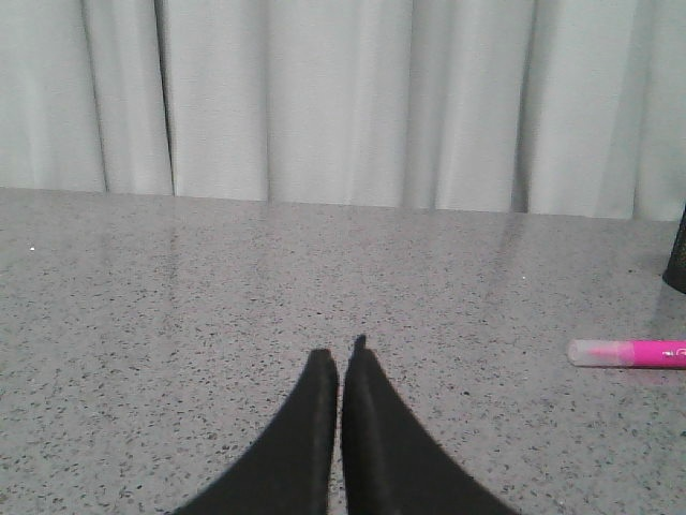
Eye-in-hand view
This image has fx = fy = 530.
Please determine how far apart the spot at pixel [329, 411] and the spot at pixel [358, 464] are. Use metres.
0.009 m
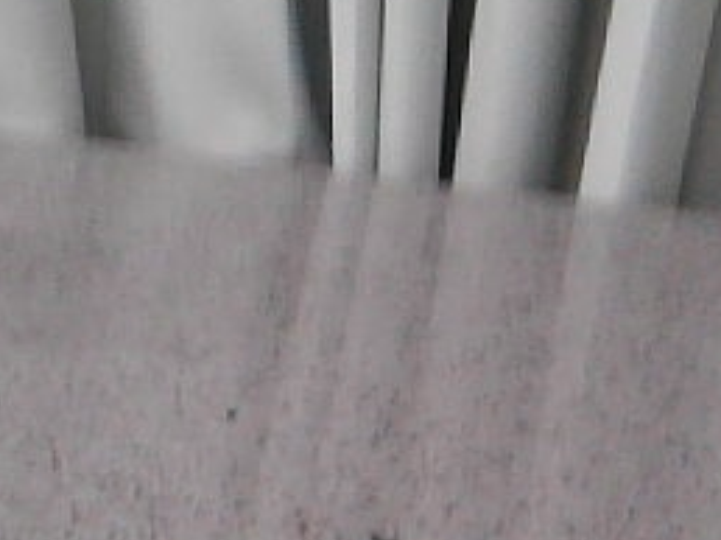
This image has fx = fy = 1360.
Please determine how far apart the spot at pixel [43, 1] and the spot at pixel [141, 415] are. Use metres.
0.305 m
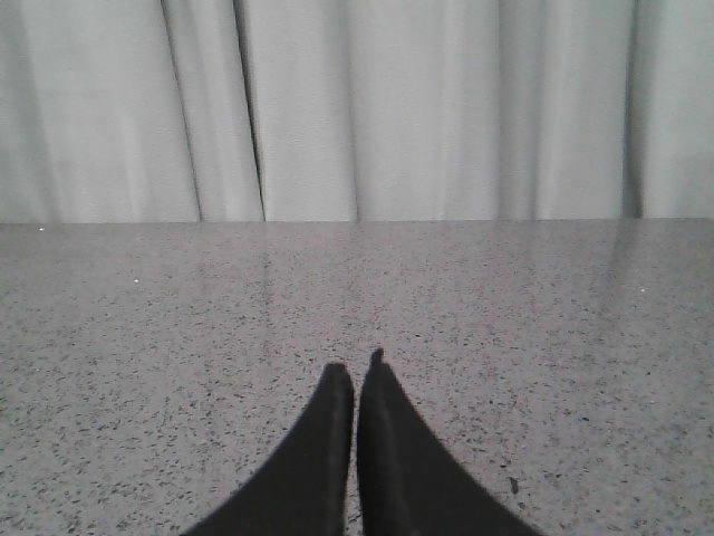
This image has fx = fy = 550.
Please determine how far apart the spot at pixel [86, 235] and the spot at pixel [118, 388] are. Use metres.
0.346 m
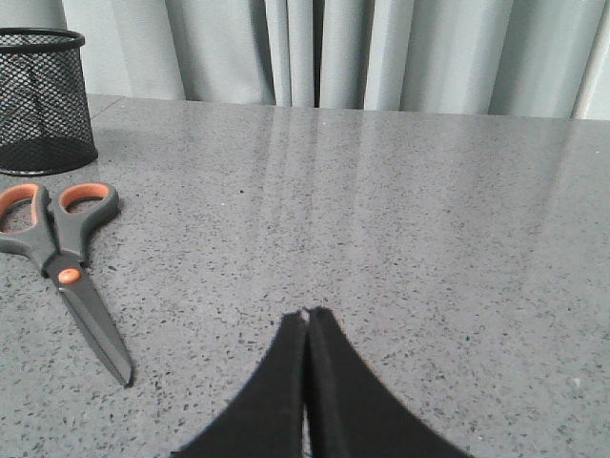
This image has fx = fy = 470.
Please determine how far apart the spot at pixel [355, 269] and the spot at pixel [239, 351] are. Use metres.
0.090 m
